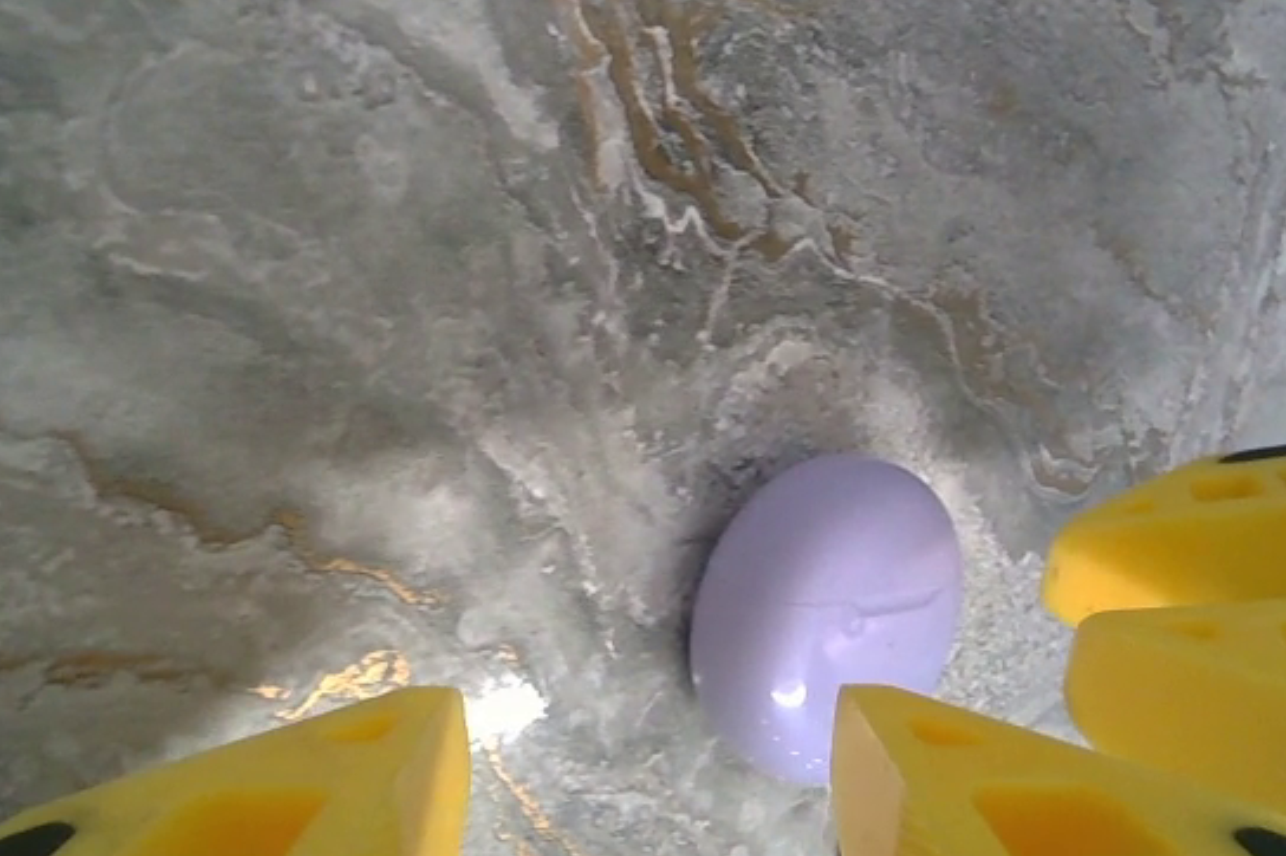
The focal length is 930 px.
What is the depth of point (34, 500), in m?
0.09
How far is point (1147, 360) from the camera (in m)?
0.24
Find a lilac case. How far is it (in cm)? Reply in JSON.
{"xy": [826, 580], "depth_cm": 13.5}
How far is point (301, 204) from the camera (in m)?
0.10
